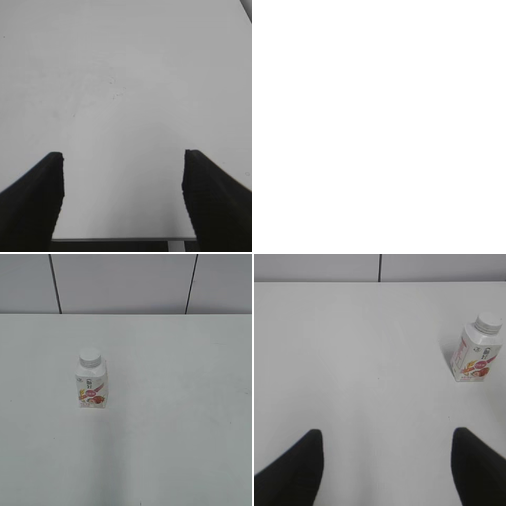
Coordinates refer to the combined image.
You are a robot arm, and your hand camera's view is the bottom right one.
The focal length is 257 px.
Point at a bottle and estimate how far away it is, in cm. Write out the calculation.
Position in the image: (476, 354)
Opposite edges: (465, 382), (491, 312)
Size in pixels = sqrt((491 - 465)**2 + (382 - 312)**2) = 75 px
Actual size ~ 11.4 cm
Depth = focal length * actual size / size in pixels = 257 * 11.4 / 75 = 39.1 cm
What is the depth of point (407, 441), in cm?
34.8
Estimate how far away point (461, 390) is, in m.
0.412
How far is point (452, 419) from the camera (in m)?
0.374
